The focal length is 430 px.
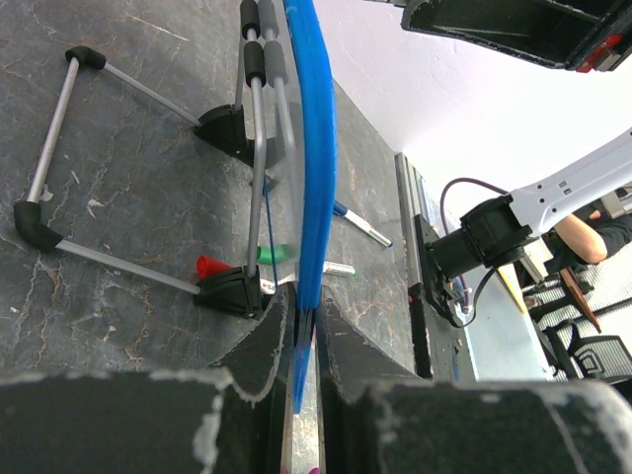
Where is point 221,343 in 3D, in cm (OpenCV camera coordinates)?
(-5.6, 6.4, 25.6)

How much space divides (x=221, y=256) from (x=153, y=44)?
0.643 ft

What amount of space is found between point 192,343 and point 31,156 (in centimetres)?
12.8

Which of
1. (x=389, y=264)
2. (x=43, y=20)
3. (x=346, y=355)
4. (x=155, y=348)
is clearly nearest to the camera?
(x=346, y=355)

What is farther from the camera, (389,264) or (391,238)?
(391,238)

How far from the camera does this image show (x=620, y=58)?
18.7 centimetres

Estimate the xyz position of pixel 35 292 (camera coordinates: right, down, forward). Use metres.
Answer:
(-0.123, 0.024, 0.185)

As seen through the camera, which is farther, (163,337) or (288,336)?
(163,337)

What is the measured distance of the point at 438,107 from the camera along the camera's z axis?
817 millimetres

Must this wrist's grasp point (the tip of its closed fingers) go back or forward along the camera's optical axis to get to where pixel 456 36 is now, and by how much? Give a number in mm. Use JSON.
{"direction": "forward", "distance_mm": 38}

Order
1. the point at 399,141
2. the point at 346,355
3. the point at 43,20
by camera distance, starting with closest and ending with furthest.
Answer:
the point at 346,355
the point at 43,20
the point at 399,141

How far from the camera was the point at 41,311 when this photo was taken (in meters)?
0.184

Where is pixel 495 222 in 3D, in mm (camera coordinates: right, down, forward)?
(237, -19, 566)

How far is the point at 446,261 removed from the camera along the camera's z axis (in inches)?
24.30

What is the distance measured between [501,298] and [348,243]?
1.964 ft

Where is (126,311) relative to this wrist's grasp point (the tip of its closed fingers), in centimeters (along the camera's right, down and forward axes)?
(-9.3, 1.9, 6.7)

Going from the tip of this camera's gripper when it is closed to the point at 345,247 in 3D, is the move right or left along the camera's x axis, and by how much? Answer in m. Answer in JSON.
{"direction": "right", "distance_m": 0.034}

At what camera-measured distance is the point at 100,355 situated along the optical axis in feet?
0.638

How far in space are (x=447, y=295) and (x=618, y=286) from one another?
346.1cm

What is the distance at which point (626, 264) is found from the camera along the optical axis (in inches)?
127.42

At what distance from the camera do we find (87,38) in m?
0.293

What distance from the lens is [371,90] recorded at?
80.3 centimetres

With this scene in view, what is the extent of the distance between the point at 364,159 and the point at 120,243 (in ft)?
1.568

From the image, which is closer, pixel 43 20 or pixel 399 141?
pixel 43 20

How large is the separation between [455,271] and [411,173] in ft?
0.902

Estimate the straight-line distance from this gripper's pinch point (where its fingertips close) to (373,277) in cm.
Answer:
33.1

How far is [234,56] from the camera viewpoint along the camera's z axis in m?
0.470
